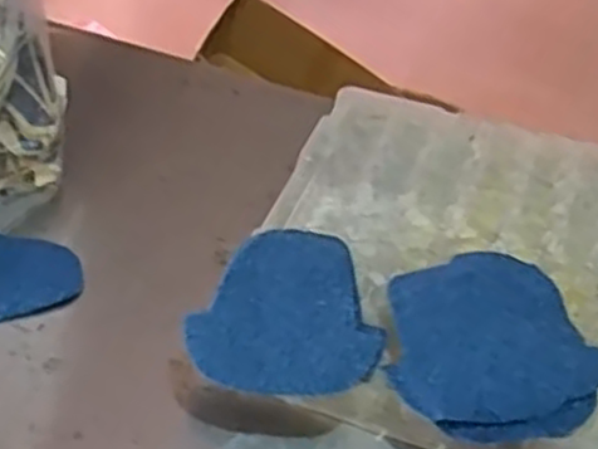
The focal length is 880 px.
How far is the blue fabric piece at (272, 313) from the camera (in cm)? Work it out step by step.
Endpoints: (184, 333), (384, 333)
True size ~ 14.0 cm
Size in pixels = 384 - 184 = 200 px
Depth = focal length * true size / size in pixels = 880 * 14.0 / 200 = 61.6 cm
